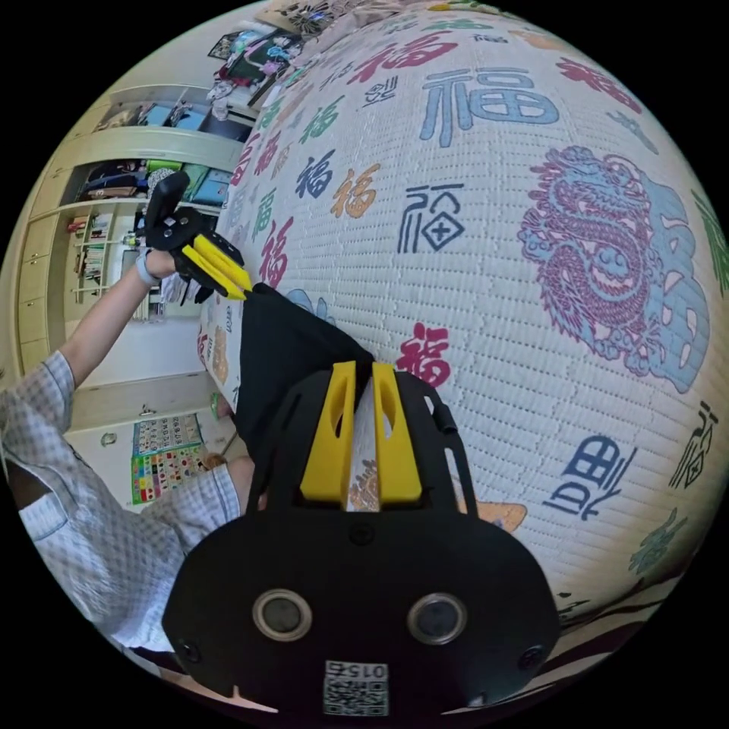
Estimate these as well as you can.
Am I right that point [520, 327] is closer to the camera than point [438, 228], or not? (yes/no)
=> yes
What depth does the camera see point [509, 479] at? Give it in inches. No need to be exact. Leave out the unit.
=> 5
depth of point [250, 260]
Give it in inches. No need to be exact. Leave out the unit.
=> 13
